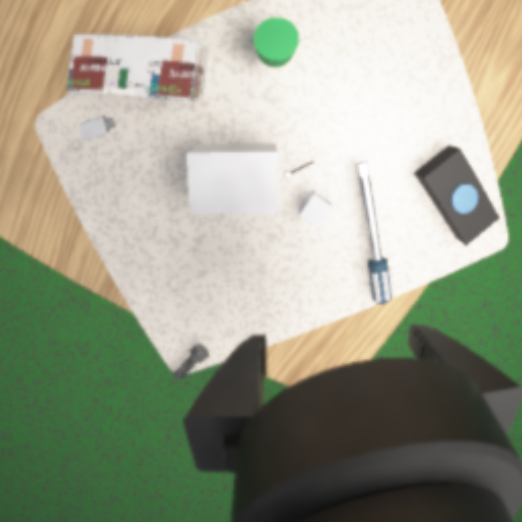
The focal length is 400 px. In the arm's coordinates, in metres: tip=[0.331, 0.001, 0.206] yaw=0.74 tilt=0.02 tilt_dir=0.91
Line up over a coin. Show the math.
Coin: pixel (464, 198)
Going straight down, the gripper lands at: (308, 233)
Error right in the image: about 0.125 m
Error up in the image: about 0.033 m
Image right, in the arm's axes = (cos(yaw), sin(yaw)) = (cos(0.74), sin(0.74)) = (0.738, 0.674)
Image up, in the arm's axes = (-sin(yaw), cos(yaw)) = (-0.674, 0.738)
Move = error right * image right + error up * image up = 0.125 * (0.738, 0.674) + 0.033 * (-0.674, 0.738) = (0.070, 0.109) m
New position = tip + move = (0.331, 0.001) + (0.070, 0.109) = (0.401, 0.110) m
Distance to move = sqrt(0.070^2 + 0.109^2) = 0.130 m
Lined up before the move (within 0.02 m)? 0.130 >= 0.02, so no
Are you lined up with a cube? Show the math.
Cube: pixel (315, 208)
Going straight down, the gripper lands at: (308, 233)
Error right in the image: about 0.004 m
Error up in the image: about 0.026 m
Image right, in the arm's axes = (cos(yaw), sin(yaw)) = (cos(0.74), sin(0.74)) = (0.738, 0.674)
Image up, in the arm's axes = (-sin(yaw), cos(yaw)) = (-0.674, 0.738)
Move = error right * image right + error up * image up = 0.004 * (0.738, 0.674) + 0.026 * (-0.674, 0.738) = (-0.015, 0.022) m
New position = tip + move = (0.331, 0.001) + (-0.015, 0.022) = (0.316, 0.023) m
Distance to move = sqrt((-0.015)^2 + 0.022^2) = 0.027 m
Lined up (within 0.02 m)? 0.027 >= 0.02, so no
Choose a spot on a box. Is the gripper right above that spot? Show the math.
Box: pixel (443, 185)
Going straight down, the gripper lands at: (308, 233)
Error right in the image: about 0.106 m
Error up in the image: about 0.042 m
Image right, in the arm's axes = (cos(yaw), sin(yaw)) = (cos(0.74), sin(0.74)) = (0.738, 0.674)
Image up, in the arm's axes = (-sin(yaw), cos(yaw)) = (-0.674, 0.738)
Move = error right * image right + error up * image up = 0.106 * (0.738, 0.674) + 0.042 * (-0.674, 0.738) = (0.050, 0.102) m
New position = tip + move = (0.331, 0.001) + (0.050, 0.102) = (0.381, 0.103) m
Distance to move = sqrt(0.050^2 + 0.102^2) = 0.114 m
Lined up (within 0.02 m)? 0.114 >= 0.02, so no
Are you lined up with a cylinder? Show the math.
Cylinder: pixel (277, 41)
Going straight down, the gripper lands at: (308, 233)
Error right in the image: about -0.021 m
Error up in the image: about 0.146 m
Image right, in the arm's axes = (cos(yaw), sin(yaw)) = (cos(0.74), sin(0.74)) = (0.738, 0.674)
Image up, in the arm's axes = (-sin(yaw), cos(yaw)) = (-0.674, 0.738)
Move = error right * image right + error up * image up = -0.021 * (0.738, 0.674) + 0.146 * (-0.674, 0.738) = (-0.114, 0.094) m
New position = tip + move = (0.331, 0.001) + (-0.114, 0.094) = (0.217, 0.095) m
Distance to move = sqrt((-0.114)^2 + 0.094^2) = 0.148 m
Lined up (within 0.02 m)? 0.148 >= 0.02, so no
